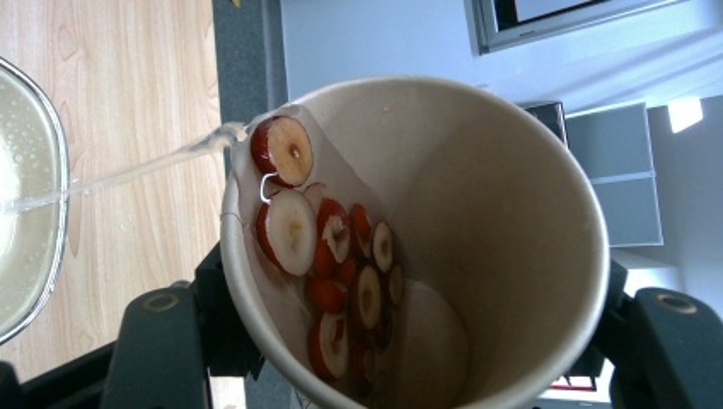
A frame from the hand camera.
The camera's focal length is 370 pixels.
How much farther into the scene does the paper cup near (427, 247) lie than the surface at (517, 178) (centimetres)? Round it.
5 cm

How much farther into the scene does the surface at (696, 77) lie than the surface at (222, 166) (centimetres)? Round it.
96 cm

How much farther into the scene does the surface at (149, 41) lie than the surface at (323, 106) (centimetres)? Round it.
31 cm

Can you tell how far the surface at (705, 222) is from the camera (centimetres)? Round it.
163 cm

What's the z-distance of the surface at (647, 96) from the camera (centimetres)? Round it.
161 cm

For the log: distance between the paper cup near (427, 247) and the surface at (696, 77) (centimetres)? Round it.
190 cm

